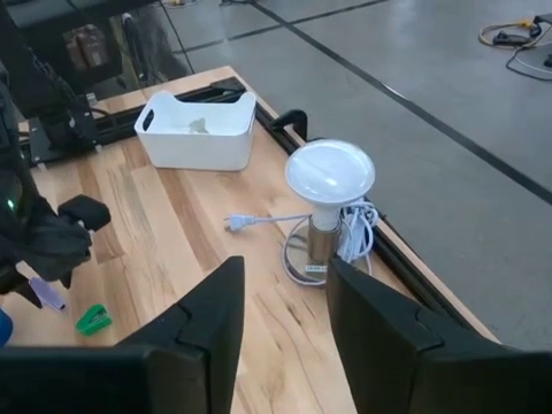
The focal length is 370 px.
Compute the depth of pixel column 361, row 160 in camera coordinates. Approx. 16.2 inches.
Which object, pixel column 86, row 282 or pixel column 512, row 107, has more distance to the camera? Pixel column 512, row 107.
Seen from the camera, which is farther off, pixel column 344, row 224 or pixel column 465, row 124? Pixel column 465, row 124.
